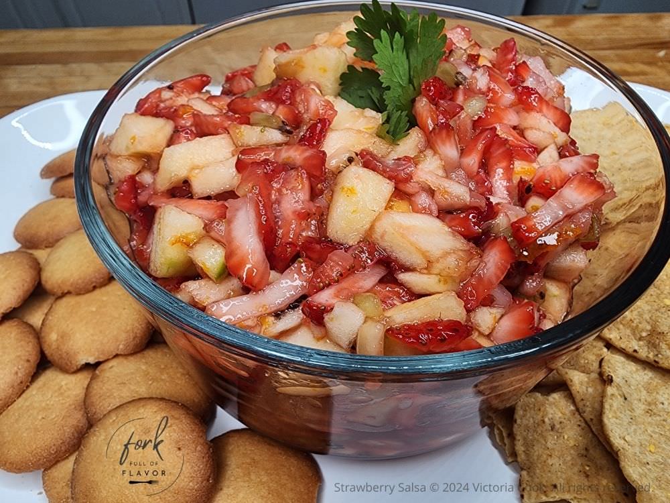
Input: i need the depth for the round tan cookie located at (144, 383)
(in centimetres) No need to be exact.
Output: ~31cm
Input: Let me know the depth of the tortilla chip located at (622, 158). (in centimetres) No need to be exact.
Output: ~32cm
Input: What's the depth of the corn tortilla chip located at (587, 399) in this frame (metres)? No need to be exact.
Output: ~0.30m
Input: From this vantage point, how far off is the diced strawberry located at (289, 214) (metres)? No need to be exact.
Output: ~0.26m
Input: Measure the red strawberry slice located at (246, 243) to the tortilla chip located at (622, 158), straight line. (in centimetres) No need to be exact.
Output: ~14cm
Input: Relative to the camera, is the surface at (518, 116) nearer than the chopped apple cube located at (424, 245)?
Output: no
